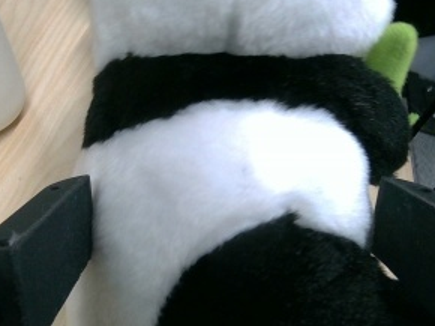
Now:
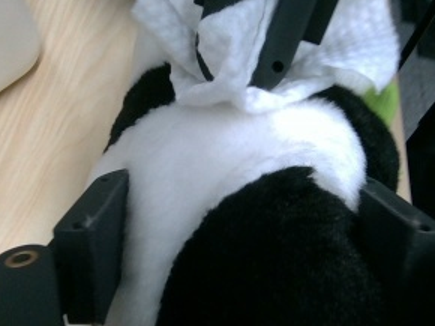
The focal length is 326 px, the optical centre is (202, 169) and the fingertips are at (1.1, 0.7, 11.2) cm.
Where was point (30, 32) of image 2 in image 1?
[17, 84]
